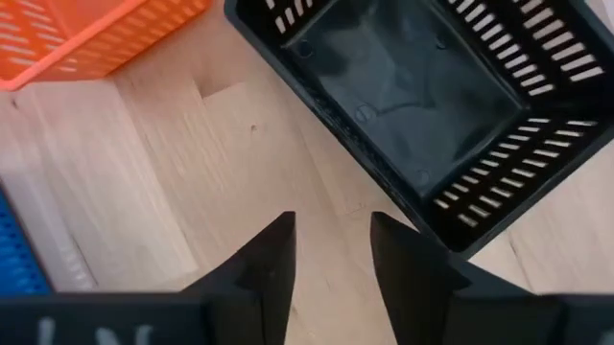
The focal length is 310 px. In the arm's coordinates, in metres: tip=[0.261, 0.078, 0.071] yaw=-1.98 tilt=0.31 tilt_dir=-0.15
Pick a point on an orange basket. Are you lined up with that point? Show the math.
Orange basket: pixel (64, 54)
Where the gripper would land: (333, 194)
Error right in the picture ≈ -0.121 m
Error up in the picture ≈ 0.070 m
Picture right, in the arm's axes = (cos(yaw), sin(yaw)) = (cos(-1.98), sin(-1.98)) = (-0.398, -0.917)
Picture up, in the arm's axes = (-sin(yaw), cos(yaw)) = (0.917, -0.398)
Move = error right × picture right + error up × picture up = -0.121 × (-0.398, -0.917) + 0.070 × (0.917, -0.398) = (0.112, 0.083) m
Target = tip + move = (0.261, 0.078) + (0.112, 0.083) = (0.373, 0.161) m
Length of the move = √(0.112² + 0.083²) = 0.139 m
Lined up (within 0.02 m)? 0.139 ≥ 0.02, so no
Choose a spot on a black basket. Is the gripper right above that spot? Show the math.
Black basket: pixel (457, 89)
Where the gripper would land: (333, 194)
Error right in the picture ≈ 0.073 m
Error up in the picture ≈ 0.065 m
Picture right, in the arm's axes = (cos(yaw), sin(yaw)) = (cos(-1.98), sin(-1.98)) = (-0.398, -0.917)
Picture up, in the arm's axes = (-sin(yaw), cos(yaw)) = (0.917, -0.398)
Move = error right × picture right + error up × picture up = 0.073 × (-0.398, -0.917) + 0.065 × (0.917, -0.398) = (0.031, -0.093) m
Target = tip + move = (0.261, 0.078) + (0.031, -0.093) = (0.292, -0.015) m
Length of the move = √(0.031² + (-0.093)²) = 0.098 m
Lined up (within 0.02 m)? 0.098 ≥ 0.02, so no
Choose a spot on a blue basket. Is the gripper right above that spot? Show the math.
Blue basket: pixel (22, 277)
Where the gripper would land: (333, 194)
Error right in the picture ≈ -0.187 m
Error up in the picture ≈ -0.051 m
Picture right, in the arm's axes = (cos(yaw), sin(yaw)) = (cos(-1.98), sin(-1.98)) = (-0.398, -0.917)
Picture up, in the arm's axes = (-sin(yaw), cos(yaw)) = (0.917, -0.398)
Move = error right × picture right + error up × picture up = -0.187 × (-0.398, -0.917) + (-0.051) × (0.917, -0.398) = (0.028, 0.192) m
Target = tip + move = (0.261, 0.078) + (0.028, 0.192) = (0.289, 0.270) m
Length of the move = √(0.028² + 0.192²) = 0.194 m
Lined up (within 0.02 m)? 0.194 ≥ 0.02, so no
